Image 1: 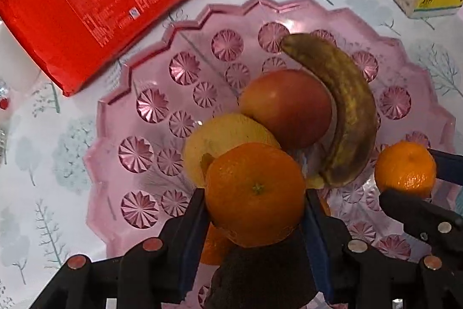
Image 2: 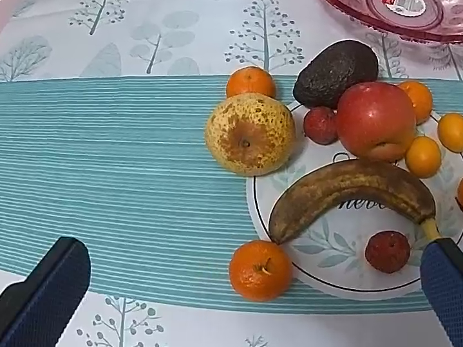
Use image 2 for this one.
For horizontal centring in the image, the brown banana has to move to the left.
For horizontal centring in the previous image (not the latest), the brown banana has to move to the left.
